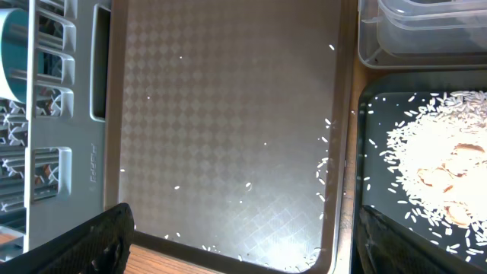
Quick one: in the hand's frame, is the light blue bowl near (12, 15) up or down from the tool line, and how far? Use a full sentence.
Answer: The up/down move of the end effector in its own frame that lines it up with the light blue bowl near (12, 15) is 80 millimeters up.
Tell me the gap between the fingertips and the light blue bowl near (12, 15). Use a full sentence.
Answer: Distance from the claw tips to the light blue bowl is estimated at 360 millimeters.
